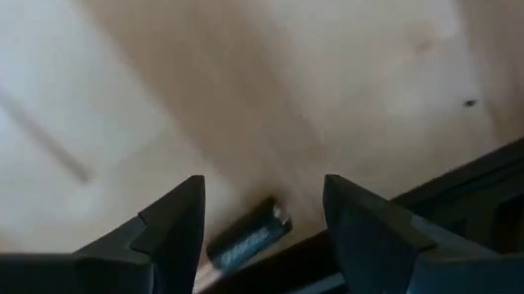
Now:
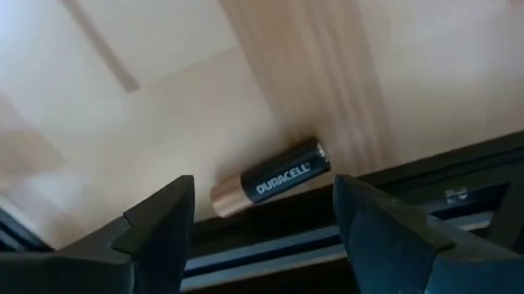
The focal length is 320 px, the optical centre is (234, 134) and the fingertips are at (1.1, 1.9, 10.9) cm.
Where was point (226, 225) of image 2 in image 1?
out of view
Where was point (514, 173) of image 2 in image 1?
[468, 208]
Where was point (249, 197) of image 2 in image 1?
[218, 268]
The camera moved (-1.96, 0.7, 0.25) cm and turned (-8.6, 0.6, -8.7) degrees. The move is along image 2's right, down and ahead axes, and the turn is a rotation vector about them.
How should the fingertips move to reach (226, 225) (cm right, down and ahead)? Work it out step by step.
Same point in image 1: out of view, so can't triangulate
Depth by eye ~ 15.2 cm
Right of the camera = (x - centre x) * depth / focal length = (226 - 234) * 15.2 / 320 = -0.4 cm
Down from the camera = (y - centre y) * depth / focal length = (225 - 134) * 15.2 / 320 = 4.3 cm
Offset = (right, down, depth) - fingertips = (-0.4, 4.3, 15.2) - (1.1, 1.9, 10.9) = (-1.5, 2.4, 4.3) cm
Between the fingers? no
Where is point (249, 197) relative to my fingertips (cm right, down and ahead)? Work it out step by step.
Same point in image 1: (218, 268)
Lens distortion: small
Corrected for the turn = (218, 268) rotated by (8.6, -0.6, 8.7) degrees = (200, 211)
Parallax in x = 200 - 249 = -49 px
Pixels from centre = 200 - 234 = -34 px
Depth = (focal length * move right - pixels from centre * move ahead) / parallax = (320 * (-1.96) - (-34) * 0.25) / (-49) = (-627.2 - (-8.5)) / (-49) = -618.7 / (-49) = 12.6 cm
Right of the camera = (x - centre x) * depth / focal length = (249 - 234) * 12.6 / 320 = 0.6 cm
Down from the camera = (y - centre y) * depth / focal length = (197 - 134) * 12.6 / 320 = 2.5 cm
Offset = (right, down, depth) - fingertips = (0.6, 2.5, 12.6) - (1.1, 1.9, 10.9) = (-0.5, 0.6, 1.7) cm
Between the fingers? maybe
